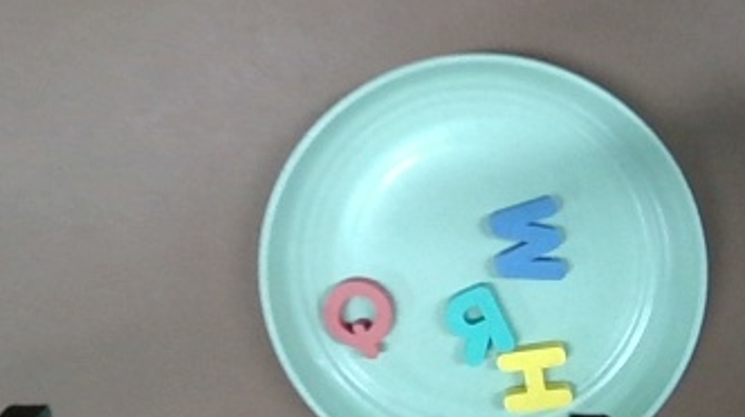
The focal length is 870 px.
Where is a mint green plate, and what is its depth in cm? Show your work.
Position in the image: (387, 196)
Edge pixels: (288, 376), (674, 161)
Size in the image = √((674 − 288)² + (376 − 161)²) = 442 px
Actual size ≈ 20.0 cm
Distance = focal length × actual size / size in the image = 870 × 20.0 / 442 = 39.4 cm
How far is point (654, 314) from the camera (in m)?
0.40
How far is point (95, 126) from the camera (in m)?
0.43
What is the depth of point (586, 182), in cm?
40.0
